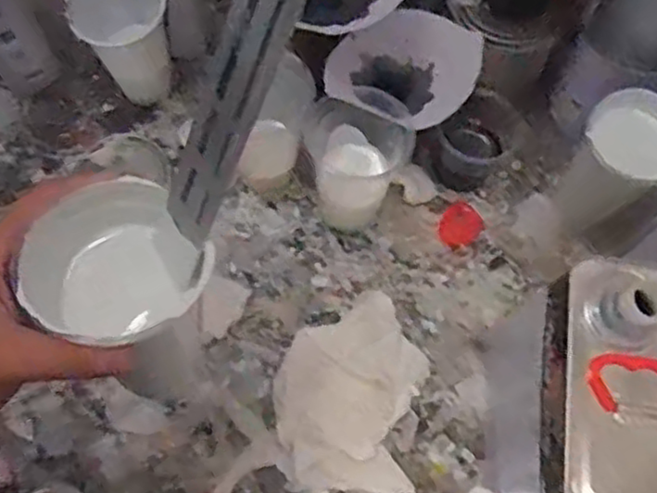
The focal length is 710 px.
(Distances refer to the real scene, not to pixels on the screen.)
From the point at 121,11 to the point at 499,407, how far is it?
0.49 m

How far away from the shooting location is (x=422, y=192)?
0.69m

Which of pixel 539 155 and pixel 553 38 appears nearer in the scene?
pixel 553 38

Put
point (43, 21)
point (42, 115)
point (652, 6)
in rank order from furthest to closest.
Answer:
point (42, 115) > point (43, 21) > point (652, 6)

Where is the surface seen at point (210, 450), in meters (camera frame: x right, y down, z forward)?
(-0.101, 0.176, 0.609)

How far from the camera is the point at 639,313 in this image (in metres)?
0.45

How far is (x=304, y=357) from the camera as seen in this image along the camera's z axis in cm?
60.7

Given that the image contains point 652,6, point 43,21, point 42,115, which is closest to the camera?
point 652,6

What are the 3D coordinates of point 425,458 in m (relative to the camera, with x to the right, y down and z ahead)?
(0.084, 0.182, 0.616)

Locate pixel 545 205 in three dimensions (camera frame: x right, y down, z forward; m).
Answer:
(0.209, -0.040, 0.696)

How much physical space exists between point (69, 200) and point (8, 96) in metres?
0.48

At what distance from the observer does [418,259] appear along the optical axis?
0.68 m

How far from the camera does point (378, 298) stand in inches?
25.13

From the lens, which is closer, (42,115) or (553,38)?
(553,38)

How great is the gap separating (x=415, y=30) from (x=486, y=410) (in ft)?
1.13

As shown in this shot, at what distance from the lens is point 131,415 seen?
2.024 feet

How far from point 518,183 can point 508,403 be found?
220mm

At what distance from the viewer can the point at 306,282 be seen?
66.4cm

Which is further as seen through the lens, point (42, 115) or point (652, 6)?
point (42, 115)

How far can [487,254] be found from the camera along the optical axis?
2.259ft

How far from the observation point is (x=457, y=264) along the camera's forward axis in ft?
2.25

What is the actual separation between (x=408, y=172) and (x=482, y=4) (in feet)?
0.54
